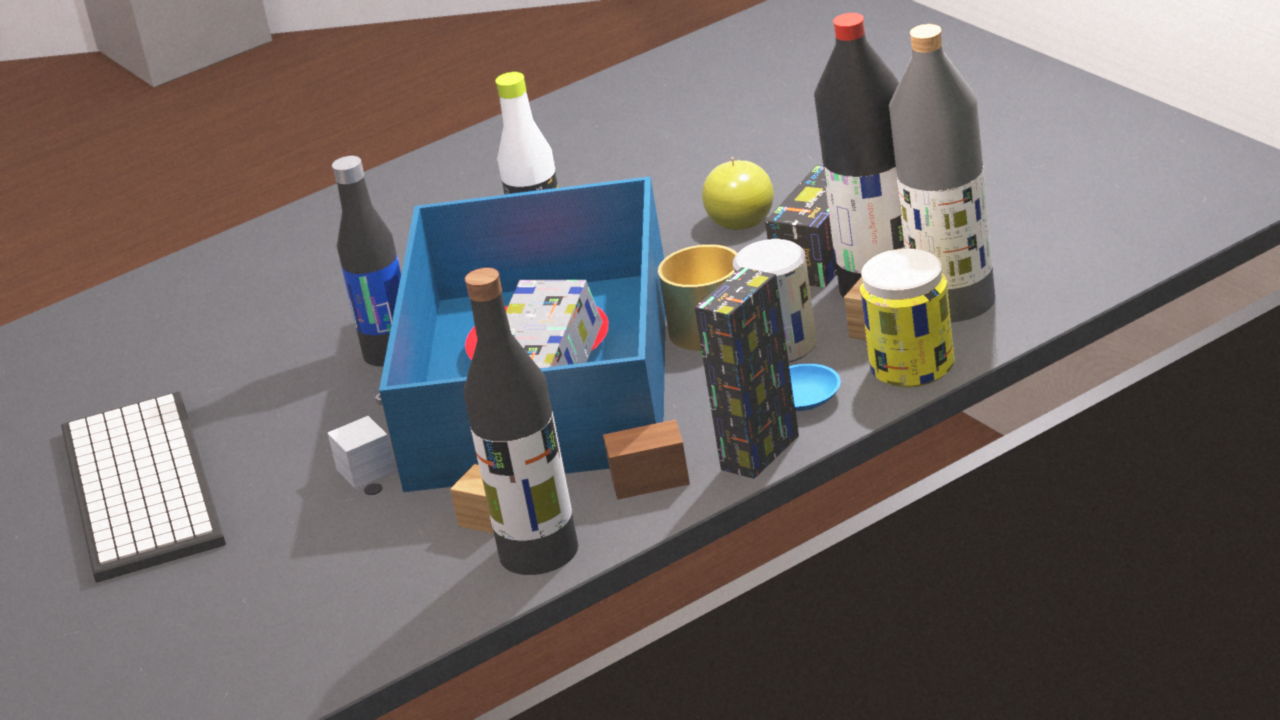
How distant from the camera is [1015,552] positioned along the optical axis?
240.2 cm

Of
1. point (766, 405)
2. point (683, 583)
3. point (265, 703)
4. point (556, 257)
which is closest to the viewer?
point (265, 703)

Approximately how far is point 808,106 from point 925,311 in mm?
678

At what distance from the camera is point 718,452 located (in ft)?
8.51

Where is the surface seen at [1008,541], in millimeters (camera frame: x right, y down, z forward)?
(329, 162, 2392)

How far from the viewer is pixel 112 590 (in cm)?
258.7

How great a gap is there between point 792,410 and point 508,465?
32.4 centimetres

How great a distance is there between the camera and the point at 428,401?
2.60 m

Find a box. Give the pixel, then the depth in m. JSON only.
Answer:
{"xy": [747, 371], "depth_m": 2.535}

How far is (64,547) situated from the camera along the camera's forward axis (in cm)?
266.5

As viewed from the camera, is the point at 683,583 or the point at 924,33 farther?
the point at 683,583

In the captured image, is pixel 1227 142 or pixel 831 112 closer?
pixel 831 112

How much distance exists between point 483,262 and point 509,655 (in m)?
0.70

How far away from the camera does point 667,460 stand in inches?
101.43

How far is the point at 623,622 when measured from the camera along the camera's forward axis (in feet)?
11.42

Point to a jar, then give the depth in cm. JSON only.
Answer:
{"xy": [907, 318], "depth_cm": 263.5}

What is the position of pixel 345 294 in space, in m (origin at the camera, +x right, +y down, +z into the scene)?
(-0.332, -0.074, 3.026)

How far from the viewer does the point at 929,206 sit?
2711 mm

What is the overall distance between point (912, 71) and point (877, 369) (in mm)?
299
